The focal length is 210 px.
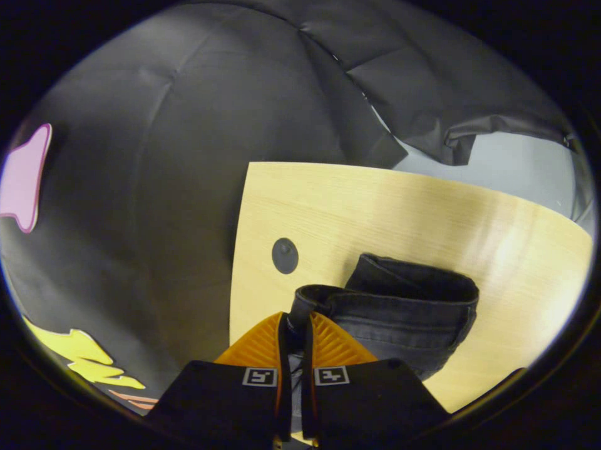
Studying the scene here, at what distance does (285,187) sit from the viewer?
0.300 metres

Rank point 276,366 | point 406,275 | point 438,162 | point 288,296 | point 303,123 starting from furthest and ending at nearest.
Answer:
point 438,162 > point 303,123 > point 288,296 > point 406,275 > point 276,366

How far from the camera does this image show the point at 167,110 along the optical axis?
209 mm

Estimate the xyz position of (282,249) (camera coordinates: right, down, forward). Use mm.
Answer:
(-28, 43, 304)

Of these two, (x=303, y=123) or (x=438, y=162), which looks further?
(x=438, y=162)

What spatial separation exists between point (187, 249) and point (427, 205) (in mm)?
347

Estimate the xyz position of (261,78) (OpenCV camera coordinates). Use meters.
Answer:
(-0.064, -0.295, 0.261)

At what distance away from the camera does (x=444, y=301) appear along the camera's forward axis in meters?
0.137

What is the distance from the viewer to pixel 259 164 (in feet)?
1.130

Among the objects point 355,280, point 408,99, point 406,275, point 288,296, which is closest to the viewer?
point 406,275

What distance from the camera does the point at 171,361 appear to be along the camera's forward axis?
27.1 cm

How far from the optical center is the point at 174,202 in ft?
0.884

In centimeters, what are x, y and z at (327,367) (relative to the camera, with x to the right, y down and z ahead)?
(1.2, 6.7, 6.3)

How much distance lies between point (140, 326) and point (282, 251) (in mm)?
298

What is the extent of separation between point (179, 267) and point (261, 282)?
0.485 feet

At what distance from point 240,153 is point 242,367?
35.5 centimetres

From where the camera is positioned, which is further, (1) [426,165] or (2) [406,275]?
(1) [426,165]

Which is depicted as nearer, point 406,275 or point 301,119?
point 406,275

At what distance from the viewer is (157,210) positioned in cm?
24.7

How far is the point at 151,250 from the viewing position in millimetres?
243

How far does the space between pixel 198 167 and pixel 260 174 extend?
11.0cm

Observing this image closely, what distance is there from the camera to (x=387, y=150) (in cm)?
73.2

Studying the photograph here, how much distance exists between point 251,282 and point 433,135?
0.892 metres
